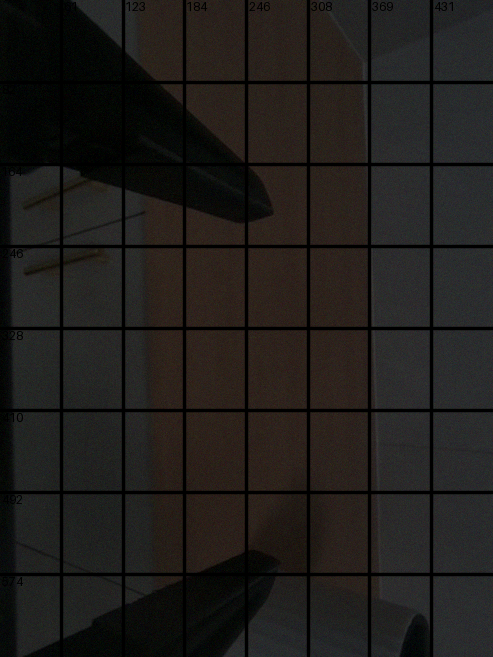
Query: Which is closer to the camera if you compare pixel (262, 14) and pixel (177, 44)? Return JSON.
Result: {"estimate": "pixel (177, 44)"}
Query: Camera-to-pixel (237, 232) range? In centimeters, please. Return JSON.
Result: {"estimate_cm": 52.2}
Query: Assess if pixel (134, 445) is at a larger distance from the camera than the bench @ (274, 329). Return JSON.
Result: {"estimate": false}
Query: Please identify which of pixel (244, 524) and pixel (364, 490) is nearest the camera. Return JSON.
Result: {"estimate": "pixel (244, 524)"}
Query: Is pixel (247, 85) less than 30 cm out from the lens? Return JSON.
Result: {"estimate": false}
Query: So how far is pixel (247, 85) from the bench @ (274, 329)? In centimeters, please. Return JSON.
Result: {"estimate_cm": 30.0}
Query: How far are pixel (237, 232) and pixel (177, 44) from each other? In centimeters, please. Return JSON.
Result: {"estimate_cm": 19.3}
